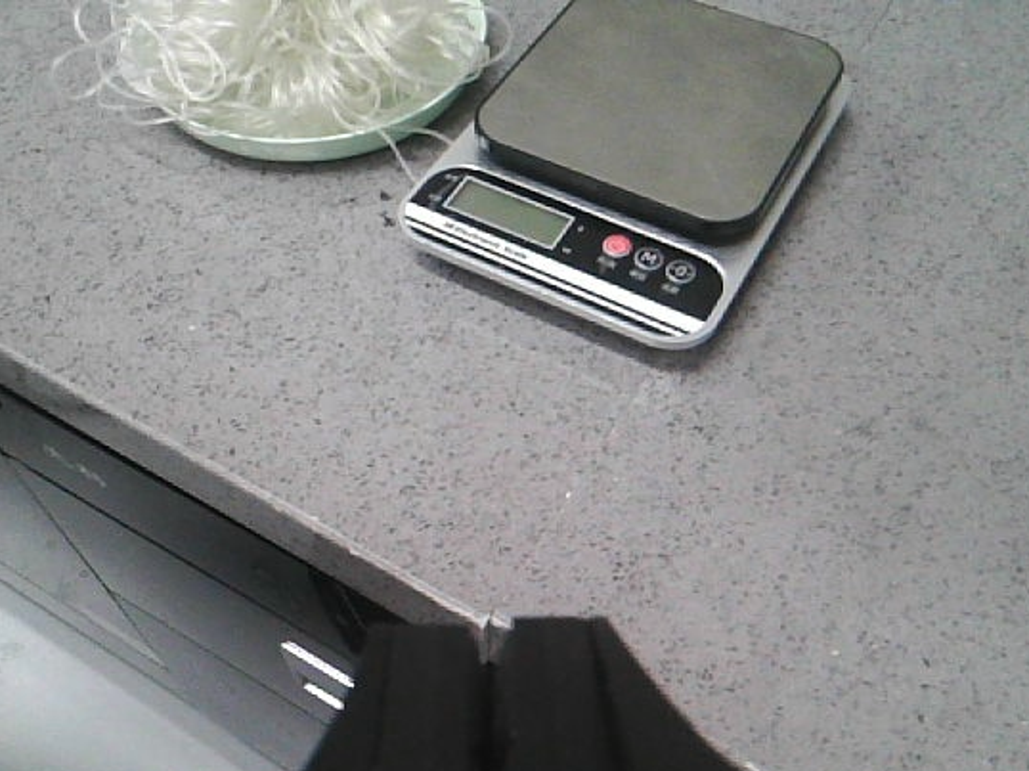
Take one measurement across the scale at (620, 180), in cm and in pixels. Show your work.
Real size ≈ 14.1 cm
Opposite edges: (506, 78), (773, 230)
Size in the image = √((773 - 506)² + (230 - 78)²) = 307 px
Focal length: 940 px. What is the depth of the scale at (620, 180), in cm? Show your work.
Depth = focal length × real size / size in the image = 940 × 14.1 / 307 = 43.2 cm
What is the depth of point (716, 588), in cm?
33.6
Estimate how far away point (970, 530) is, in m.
0.35
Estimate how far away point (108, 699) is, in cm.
117.5
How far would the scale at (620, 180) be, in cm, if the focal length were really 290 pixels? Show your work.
Depth = focal length × real size / size in the image = 290 × 14.1 / 307 = 13.3 cm
